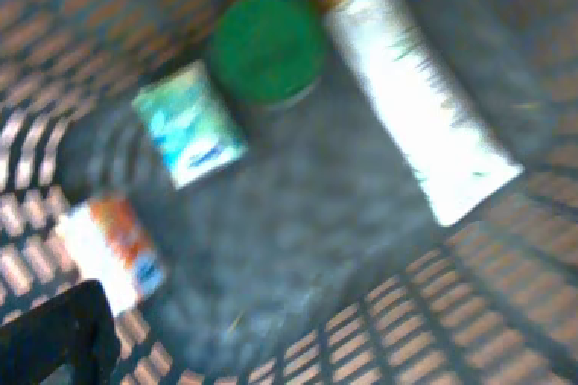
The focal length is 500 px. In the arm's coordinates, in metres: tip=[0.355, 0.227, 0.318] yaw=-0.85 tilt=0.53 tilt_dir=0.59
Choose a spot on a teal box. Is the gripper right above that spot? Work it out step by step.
Teal box: pixel (187, 125)
Spot straight below the gripper: (329, 200)
Offset right in the picture ~ -0.103 m
Offset up in the picture ~ 0.055 m
Picture right, in the arm's axes = (cos(yaw), sin(yaw)) = (cos(-0.85), sin(-0.85)) = (0.660, -0.751)
Picture up, in the arm's axes = (-sin(yaw), cos(yaw)) = (0.751, 0.660)
Move = offset right * picture right + offset up * picture up = -0.103 * (0.660, -0.751) + 0.055 * (0.751, 0.660) = (-0.027, 0.114) m
Target = tip + move = (0.355, 0.227) + (-0.027, 0.114) = (0.328, 0.341) m
Distance to move = sqrt((-0.027)**2 + 0.114**2) = 0.117 m
Lined up (within 0.02 m)? 0.117 >= 0.02, so no
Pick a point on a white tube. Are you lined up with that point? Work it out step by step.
White tube: pixel (412, 84)
Spot straight below the gripper: (329, 200)
Offset right in the picture ~ 0.058 m
Offset up in the picture ~ 0.085 m
Picture right, in the arm's axes = (cos(yaw), sin(yaw)) = (cos(-0.85), sin(-0.85)) = (0.660, -0.751)
Picture up, in the arm's axes = (-sin(yaw), cos(yaw)) = (0.751, 0.660)
Move = offset right * picture right + offset up * picture up = 0.058 * (0.660, -0.751) + 0.085 * (0.751, 0.660) = (0.102, 0.013) m
Target = tip + move = (0.355, 0.227) + (0.102, 0.013) = (0.457, 0.240) m
Distance to move = sqrt(0.102**2 + 0.013**2) = 0.103 m
Lined up (within 0.02 m)? 0.103 >= 0.02, so no
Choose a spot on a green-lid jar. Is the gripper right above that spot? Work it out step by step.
Green-lid jar: pixel (268, 47)
Spot straight below the gripper: (329, 200)
Offset right in the picture ~ -0.040 m
Offset up in the picture ~ 0.099 m
Picture right, in the arm's axes = (cos(yaw), sin(yaw)) = (cos(-0.85), sin(-0.85)) = (0.660, -0.751)
Picture up, in the arm's axes = (-sin(yaw), cos(yaw)) = (0.751, 0.660)
Move = offset right * picture right + offset up * picture up = -0.040 * (0.660, -0.751) + 0.099 * (0.751, 0.660) = (0.048, 0.095) m
Target = tip + move = (0.355, 0.227) + (0.048, 0.095) = (0.403, 0.322) m
Distance to move = sqrt(0.048**2 + 0.095**2) = 0.106 m
Lined up (within 0.02 m)? 0.106 >= 0.02, so no
